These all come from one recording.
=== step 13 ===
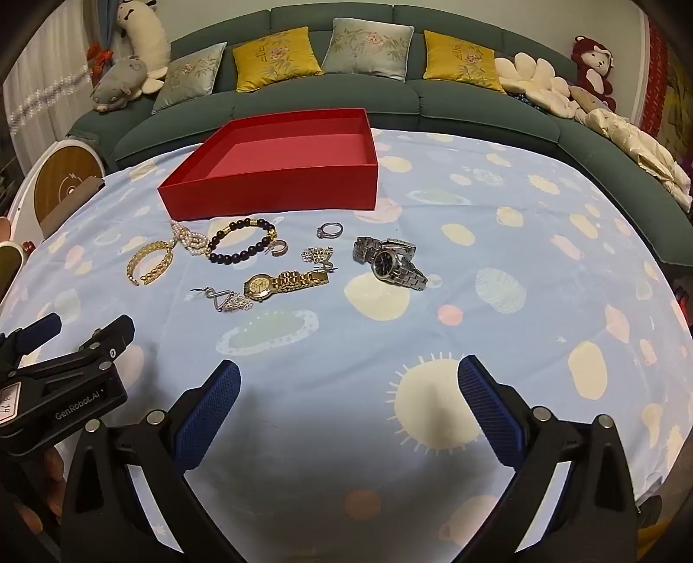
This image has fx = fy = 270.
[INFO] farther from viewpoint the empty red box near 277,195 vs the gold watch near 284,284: empty red box
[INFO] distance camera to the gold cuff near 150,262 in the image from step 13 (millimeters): 224
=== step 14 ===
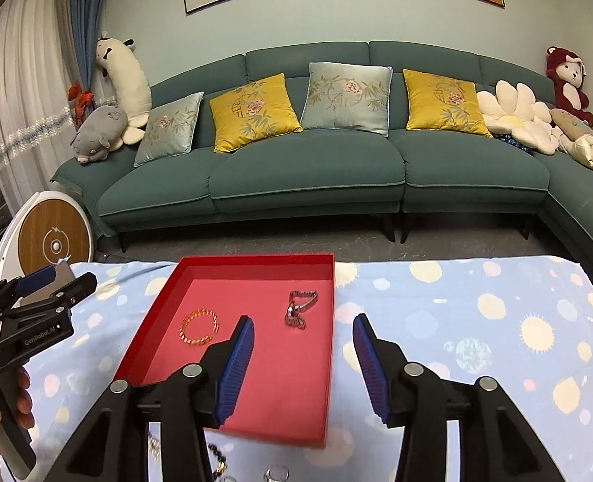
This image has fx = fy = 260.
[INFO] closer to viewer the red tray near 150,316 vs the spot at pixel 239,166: red tray near 150,316
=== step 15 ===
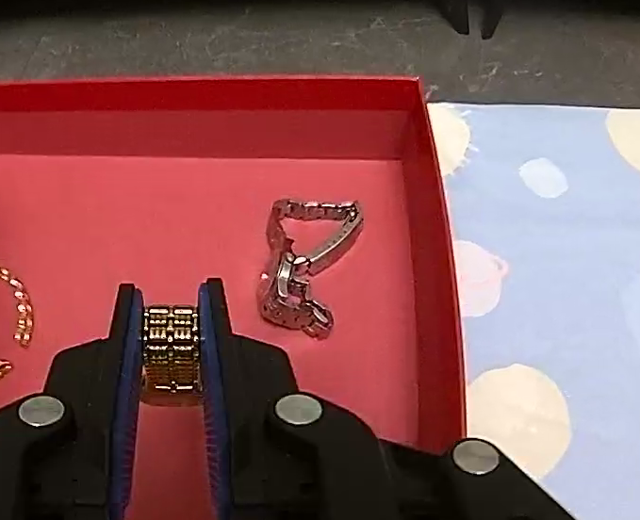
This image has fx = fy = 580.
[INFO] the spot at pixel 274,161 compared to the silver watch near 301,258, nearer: silver watch near 301,258
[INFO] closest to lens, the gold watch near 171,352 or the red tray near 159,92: gold watch
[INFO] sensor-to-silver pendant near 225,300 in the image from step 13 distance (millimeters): 193
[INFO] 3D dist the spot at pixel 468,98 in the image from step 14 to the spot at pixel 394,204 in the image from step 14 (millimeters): 740
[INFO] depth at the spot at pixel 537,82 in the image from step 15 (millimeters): 849
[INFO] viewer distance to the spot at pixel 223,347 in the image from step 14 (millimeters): 90
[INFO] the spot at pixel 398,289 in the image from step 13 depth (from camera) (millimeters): 196
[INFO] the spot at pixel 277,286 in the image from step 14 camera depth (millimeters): 378
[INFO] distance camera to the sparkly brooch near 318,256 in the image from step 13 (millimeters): 220
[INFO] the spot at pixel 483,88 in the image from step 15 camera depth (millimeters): 841
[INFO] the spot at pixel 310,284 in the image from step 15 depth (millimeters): 221
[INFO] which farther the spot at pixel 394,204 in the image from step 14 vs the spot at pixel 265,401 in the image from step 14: spot at pixel 394,204 in the image from step 14
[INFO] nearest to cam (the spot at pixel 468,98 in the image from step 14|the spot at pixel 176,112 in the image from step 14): spot at pixel 468,98 in the image from step 14
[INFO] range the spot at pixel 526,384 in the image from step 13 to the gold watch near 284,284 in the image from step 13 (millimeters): 190
